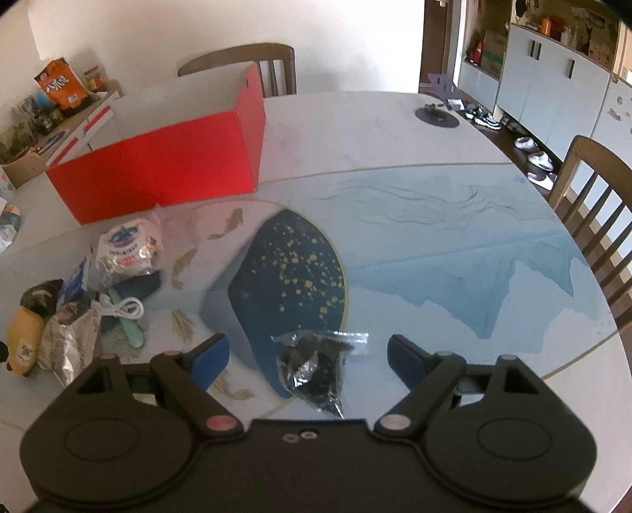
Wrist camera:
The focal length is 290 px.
Query: How far is point (384,282) from where the picture was taken, in centimetres? No need to be exact.
Result: 25
Query: Is point (205,109) less than 20 centimeters out from the lens? Return a boolean.
Result: False
Query: How far do you reckon point (313,235) is from point (384,282), in centimetres? No need to be exact.
Result: 8
